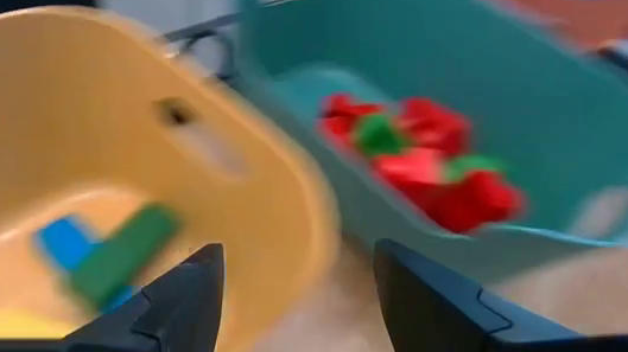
To move the blue block seen at [67, 238] farther from the middle of the picture, which way would it have to go, right or left?
left
Should a planner that only sees the left half of the picture be able to grasp the blue block seen at [67, 238]?
yes
Which side of the image has the green block seen at [121, 255] in it, left or right?
left
